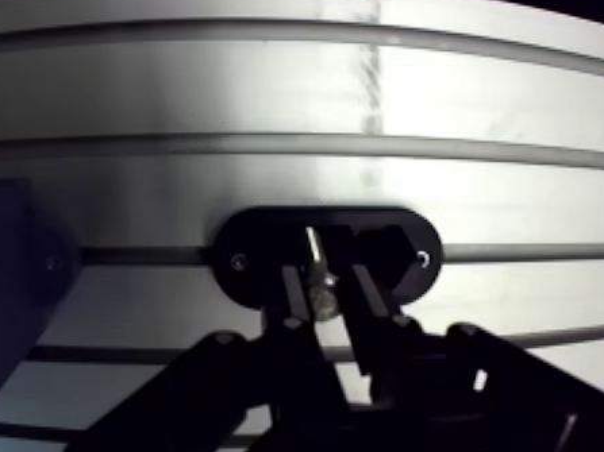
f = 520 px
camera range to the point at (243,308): 9.3in
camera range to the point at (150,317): 9.1in
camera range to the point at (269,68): 8.5in
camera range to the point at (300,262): 8.2in
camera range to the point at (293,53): 8.5in
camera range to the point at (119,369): 9.2in
